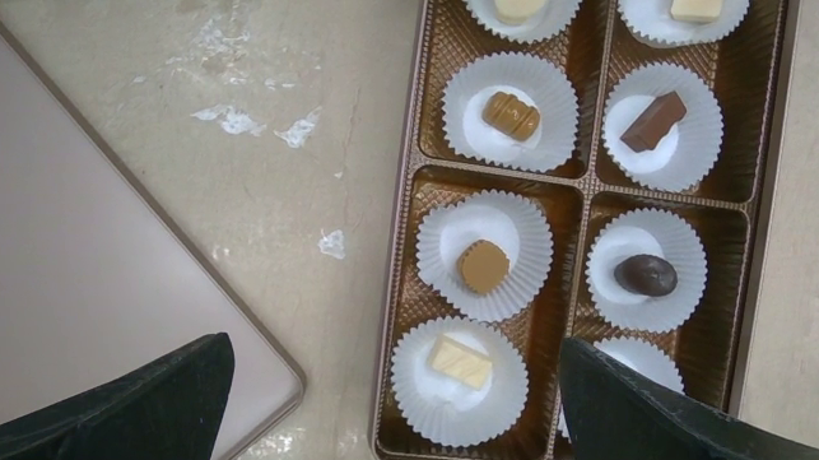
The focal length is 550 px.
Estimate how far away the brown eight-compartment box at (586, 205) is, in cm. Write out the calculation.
Real span ≈ 19.9 cm
Edge pixels: (399, 181), (755, 228)
Span in the image = √((755 − 399)² + (228 − 181)²) = 359 px
Depth = focal length × real span ÷ span in the image = 550 × 19.9 ÷ 359 = 30.5 cm
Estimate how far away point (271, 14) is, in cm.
32.3
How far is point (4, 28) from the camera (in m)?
0.311
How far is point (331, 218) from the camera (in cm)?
33.2
